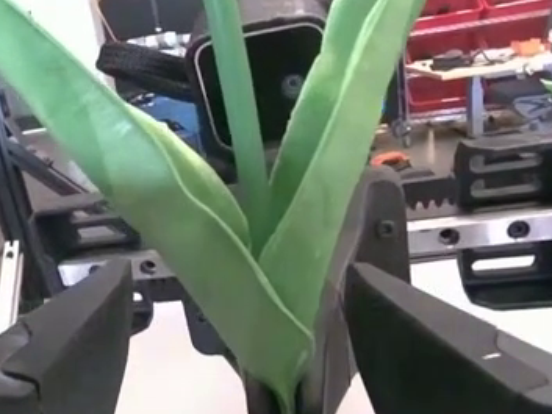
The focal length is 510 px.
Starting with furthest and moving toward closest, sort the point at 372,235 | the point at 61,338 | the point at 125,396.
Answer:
the point at 125,396
the point at 372,235
the point at 61,338

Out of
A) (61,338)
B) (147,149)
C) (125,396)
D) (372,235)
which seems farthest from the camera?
(125,396)

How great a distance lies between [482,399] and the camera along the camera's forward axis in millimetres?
69

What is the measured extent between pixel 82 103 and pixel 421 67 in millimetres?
3267

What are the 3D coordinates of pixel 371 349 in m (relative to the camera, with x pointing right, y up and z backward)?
(0.017, -0.026, -0.098)

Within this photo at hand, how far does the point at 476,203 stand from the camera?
176 millimetres

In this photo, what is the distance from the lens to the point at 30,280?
0.61 m

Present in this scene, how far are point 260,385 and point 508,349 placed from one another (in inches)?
2.09

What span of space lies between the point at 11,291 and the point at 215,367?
10.84 inches

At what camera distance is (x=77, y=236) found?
0.592 ft

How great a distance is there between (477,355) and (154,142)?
0.191 ft

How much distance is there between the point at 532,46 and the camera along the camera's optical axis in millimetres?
2999

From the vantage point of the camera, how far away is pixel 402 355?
0.09m

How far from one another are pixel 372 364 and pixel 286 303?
0.075 ft

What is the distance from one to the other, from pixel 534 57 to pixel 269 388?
3.17 meters

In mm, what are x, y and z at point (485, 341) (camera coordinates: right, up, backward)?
(29, -19, -76)

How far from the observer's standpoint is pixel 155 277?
173mm

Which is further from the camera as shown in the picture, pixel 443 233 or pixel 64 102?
pixel 443 233

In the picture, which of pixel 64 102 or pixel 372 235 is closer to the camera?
pixel 64 102

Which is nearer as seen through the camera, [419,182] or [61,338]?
[61,338]

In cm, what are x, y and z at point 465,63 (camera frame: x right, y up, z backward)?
(102.8, 79.9, -295.8)

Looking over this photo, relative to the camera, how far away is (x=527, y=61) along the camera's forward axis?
2.81 m

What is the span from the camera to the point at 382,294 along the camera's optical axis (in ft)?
0.31
